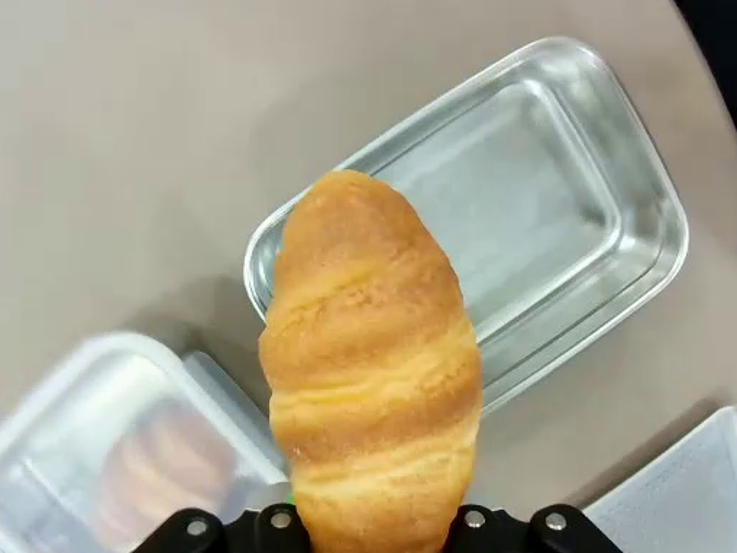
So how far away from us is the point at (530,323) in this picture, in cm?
26.1 centimetres

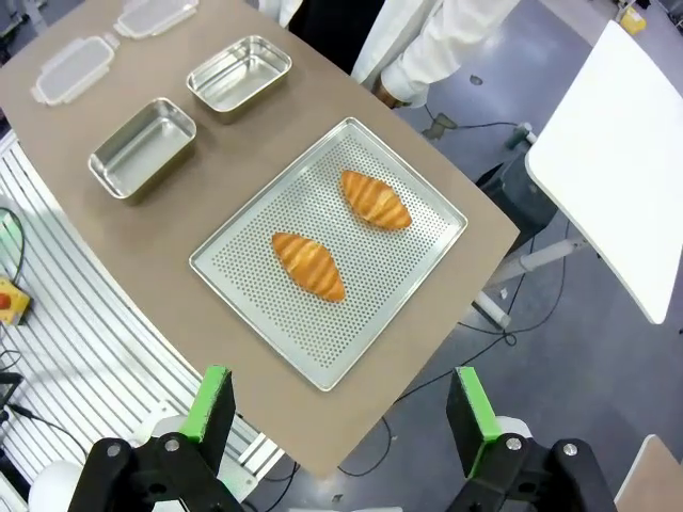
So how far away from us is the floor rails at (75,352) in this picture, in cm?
64.6 centimetres

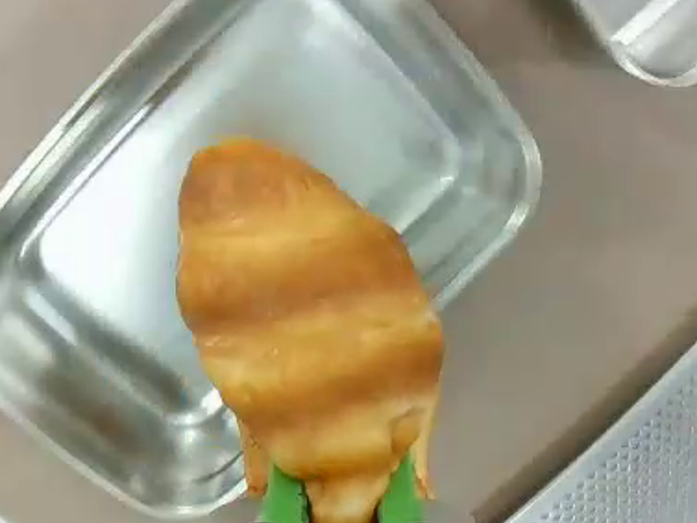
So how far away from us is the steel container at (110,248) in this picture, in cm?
24.5 centimetres

